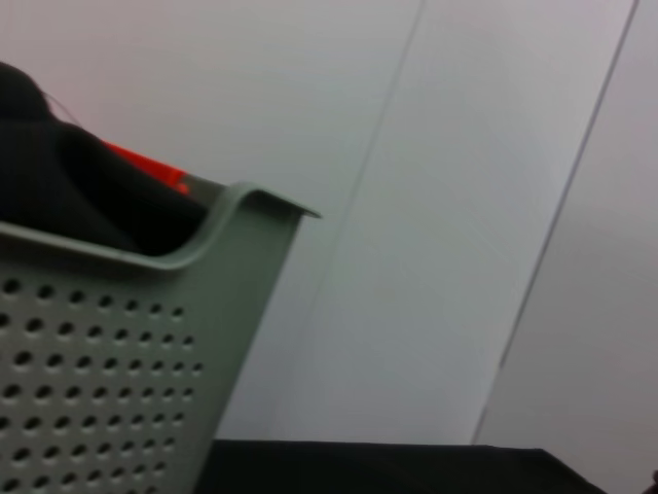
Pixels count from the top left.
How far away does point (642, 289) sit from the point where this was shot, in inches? About 32.0in from the camera.
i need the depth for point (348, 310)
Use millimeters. 677mm.
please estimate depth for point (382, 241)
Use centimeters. The depth is 68.3cm.
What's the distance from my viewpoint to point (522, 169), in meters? I'd estimate 0.809m.
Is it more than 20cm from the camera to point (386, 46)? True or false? true
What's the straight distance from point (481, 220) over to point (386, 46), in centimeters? The distance is about 28.0cm.
